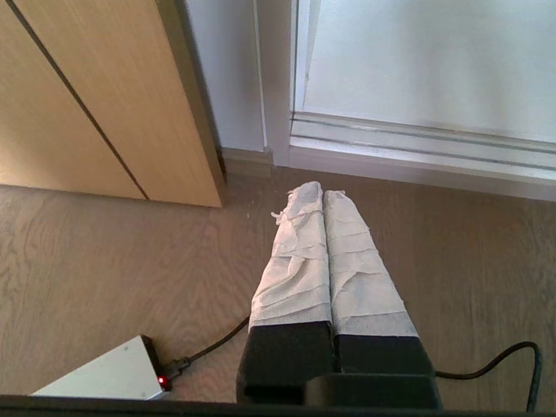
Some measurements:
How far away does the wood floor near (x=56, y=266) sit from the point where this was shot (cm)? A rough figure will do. 76 centimetres.
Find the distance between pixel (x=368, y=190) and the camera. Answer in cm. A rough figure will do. 82 centimetres.
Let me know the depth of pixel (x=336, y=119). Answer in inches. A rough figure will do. 32 inches.
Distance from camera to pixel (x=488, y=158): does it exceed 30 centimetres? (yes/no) Yes.
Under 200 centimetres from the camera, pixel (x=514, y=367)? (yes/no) Yes.
